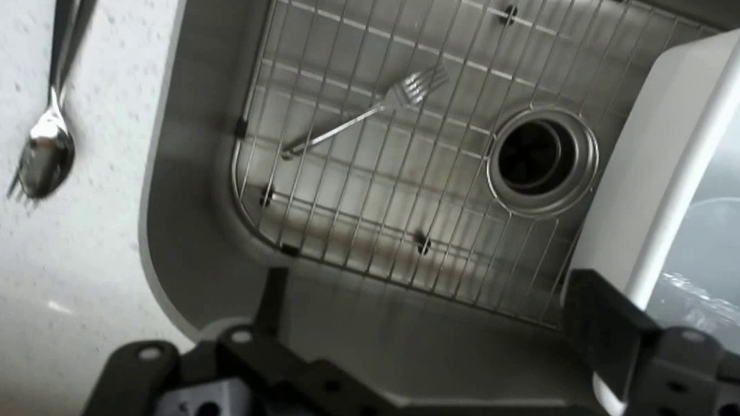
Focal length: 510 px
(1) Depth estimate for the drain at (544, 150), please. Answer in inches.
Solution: roughly 22.9 in
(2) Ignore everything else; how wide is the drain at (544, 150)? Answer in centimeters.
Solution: roughly 11.9 cm
